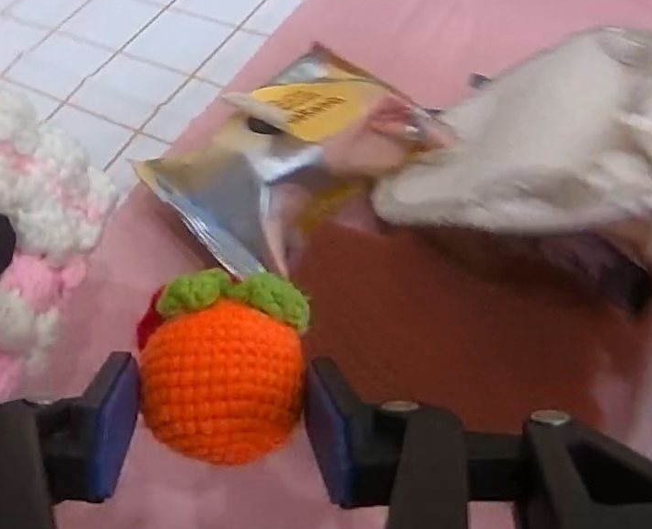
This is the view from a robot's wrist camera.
Q: What's the camera depth reading for the surface at (528, 262)? No need to be exact.
A: 24 cm
Q: What's the camera depth reading for the surface at (636, 419)? No need to be exact.
A: 21 cm
Q: What's the camera depth reading for the surface at (650, 115)? No need to be exact.
A: 21 cm
Q: What's the camera depth reading for the surface at (198, 57)? No need to be exact.
A: 35 cm
Q: What's the camera depth reading for the surface at (559, 313)? No need to be exact.
A: 23 cm
Q: What's the camera depth reading for the surface at (224, 141)? No need to be exact.
A: 25 cm
